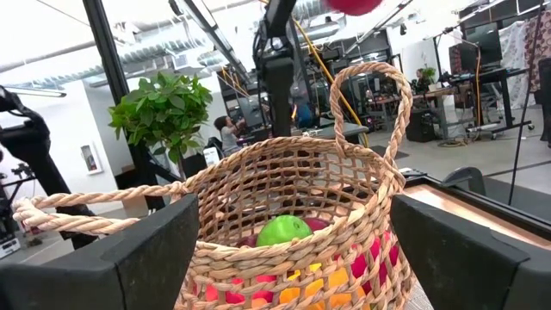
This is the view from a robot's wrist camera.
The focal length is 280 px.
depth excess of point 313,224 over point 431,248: 1.3 feet
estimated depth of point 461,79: 12.4 feet
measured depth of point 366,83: 18.0 feet
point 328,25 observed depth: 17.6 feet
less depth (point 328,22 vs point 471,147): point 471,147
